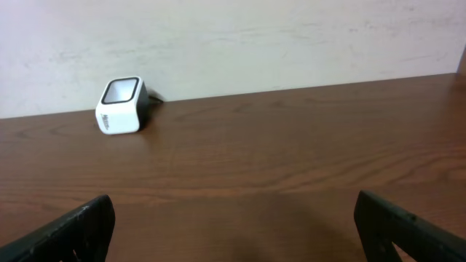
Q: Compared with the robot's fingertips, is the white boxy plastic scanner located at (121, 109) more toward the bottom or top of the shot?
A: Top
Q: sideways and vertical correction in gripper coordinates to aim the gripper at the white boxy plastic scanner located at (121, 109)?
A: Left by 8.6 inches; down by 3.4 inches
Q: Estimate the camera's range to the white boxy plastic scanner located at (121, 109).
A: About 18.4 inches
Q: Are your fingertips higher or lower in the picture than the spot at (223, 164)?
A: Lower
